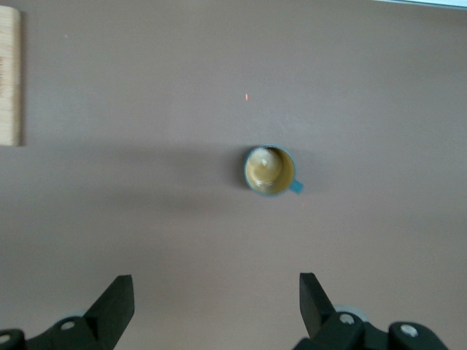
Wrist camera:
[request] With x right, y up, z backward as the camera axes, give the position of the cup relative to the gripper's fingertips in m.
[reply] (0.077, 0.082, -0.375)
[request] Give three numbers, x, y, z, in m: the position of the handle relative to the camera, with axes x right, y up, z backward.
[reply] (0.115, -0.019, -0.537)
